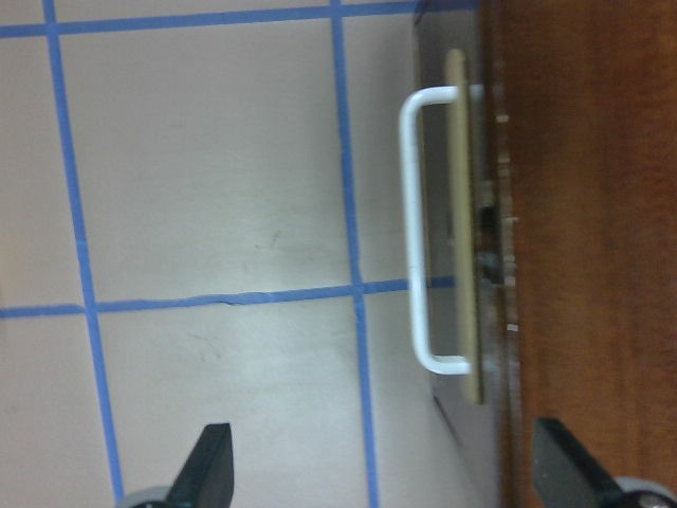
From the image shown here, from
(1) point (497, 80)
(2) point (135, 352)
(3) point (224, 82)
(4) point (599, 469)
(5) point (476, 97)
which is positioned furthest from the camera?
(2) point (135, 352)

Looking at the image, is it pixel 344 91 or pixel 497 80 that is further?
pixel 344 91

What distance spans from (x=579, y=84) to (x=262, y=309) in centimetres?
32.0

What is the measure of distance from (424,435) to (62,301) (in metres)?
0.366

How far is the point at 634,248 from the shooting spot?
0.251 meters

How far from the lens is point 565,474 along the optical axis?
119 millimetres

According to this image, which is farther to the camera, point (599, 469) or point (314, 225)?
point (314, 225)

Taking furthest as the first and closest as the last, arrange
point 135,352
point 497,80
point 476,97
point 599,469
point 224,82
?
point 135,352, point 224,82, point 476,97, point 497,80, point 599,469

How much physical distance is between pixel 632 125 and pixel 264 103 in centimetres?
28.3

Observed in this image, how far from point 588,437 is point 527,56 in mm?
199

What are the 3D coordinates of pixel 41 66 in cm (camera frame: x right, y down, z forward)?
(-25.4, -15.5, 40.9)

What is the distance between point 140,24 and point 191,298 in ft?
0.776

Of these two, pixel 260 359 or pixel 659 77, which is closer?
pixel 659 77

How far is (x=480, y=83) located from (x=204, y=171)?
0.853 feet

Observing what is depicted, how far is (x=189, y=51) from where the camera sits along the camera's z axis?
0.411 metres

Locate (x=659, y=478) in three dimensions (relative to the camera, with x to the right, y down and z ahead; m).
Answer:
(0.171, 0.124, 0.270)

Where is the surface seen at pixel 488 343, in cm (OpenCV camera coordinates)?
(8.0, 5.2, 28.1)

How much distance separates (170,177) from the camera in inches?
16.98

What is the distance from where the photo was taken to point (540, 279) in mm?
250

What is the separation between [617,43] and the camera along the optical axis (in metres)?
0.238

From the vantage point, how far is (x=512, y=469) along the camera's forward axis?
26.4cm

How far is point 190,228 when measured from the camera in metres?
0.441

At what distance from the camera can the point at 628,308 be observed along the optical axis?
0.255m
